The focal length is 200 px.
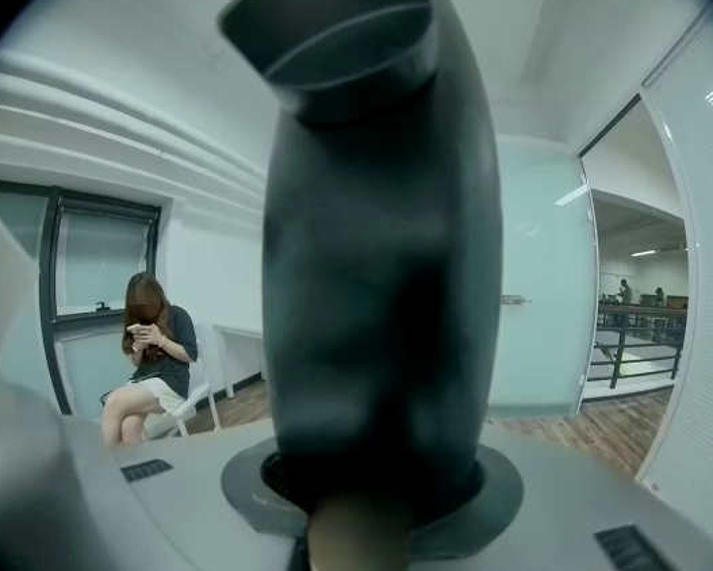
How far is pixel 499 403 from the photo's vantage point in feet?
4.324

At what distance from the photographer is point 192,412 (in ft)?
4.362

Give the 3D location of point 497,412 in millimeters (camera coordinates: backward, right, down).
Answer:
(-1319, 1200, 1068)

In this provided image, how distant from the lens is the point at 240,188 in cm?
180.3

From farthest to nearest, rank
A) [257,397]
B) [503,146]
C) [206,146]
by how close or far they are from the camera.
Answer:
[257,397] > [503,146] > [206,146]

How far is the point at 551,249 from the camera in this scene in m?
1.208

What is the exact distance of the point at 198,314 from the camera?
1542 millimetres

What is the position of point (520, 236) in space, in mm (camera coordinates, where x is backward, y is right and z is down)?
(-1313, 1268, -415)

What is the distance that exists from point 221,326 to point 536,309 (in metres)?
2.636

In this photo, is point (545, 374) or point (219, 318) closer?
point (545, 374)

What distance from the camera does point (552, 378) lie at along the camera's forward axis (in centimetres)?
114.8

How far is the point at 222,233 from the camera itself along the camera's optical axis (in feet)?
5.917

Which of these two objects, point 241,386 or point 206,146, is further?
point 241,386

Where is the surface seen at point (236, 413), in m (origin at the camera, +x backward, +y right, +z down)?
(-1.467, -1.085, 1.098)

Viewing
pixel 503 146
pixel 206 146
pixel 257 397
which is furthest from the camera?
pixel 257 397

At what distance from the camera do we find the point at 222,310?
1.791 meters

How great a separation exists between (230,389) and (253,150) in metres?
2.513

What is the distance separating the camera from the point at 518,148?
130.8cm

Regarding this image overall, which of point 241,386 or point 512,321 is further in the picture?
point 241,386

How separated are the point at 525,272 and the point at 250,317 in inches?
103.74

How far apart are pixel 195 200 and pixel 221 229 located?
363mm

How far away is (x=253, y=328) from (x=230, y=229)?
1.069 m

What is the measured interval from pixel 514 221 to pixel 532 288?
0.552m
